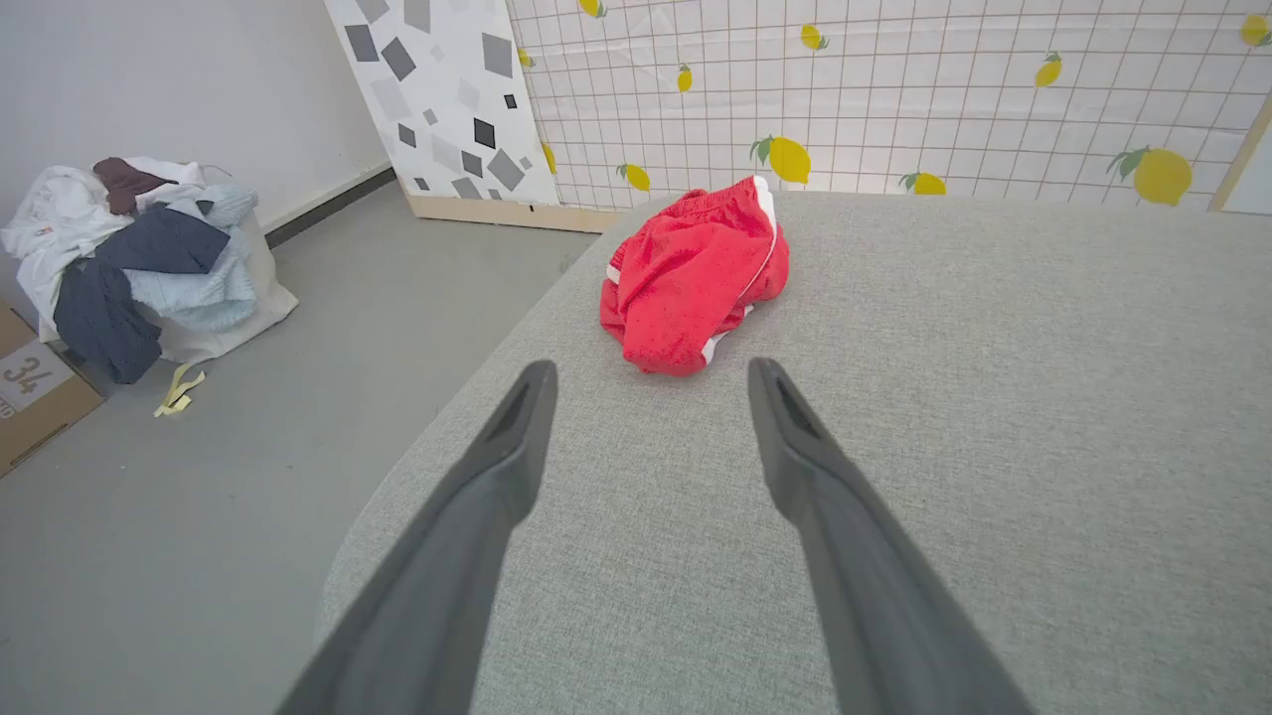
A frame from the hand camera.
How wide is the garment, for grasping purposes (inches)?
4

